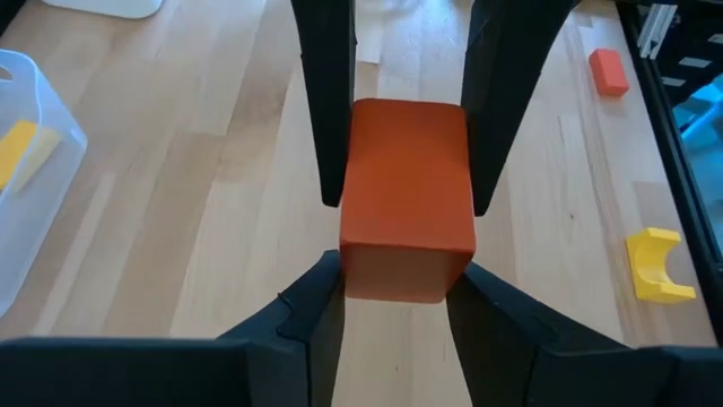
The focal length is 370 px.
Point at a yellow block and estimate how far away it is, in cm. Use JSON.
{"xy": [653, 242], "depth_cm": 33.4}
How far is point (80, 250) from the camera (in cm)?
29.0
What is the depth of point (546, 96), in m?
0.428
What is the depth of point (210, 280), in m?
0.293
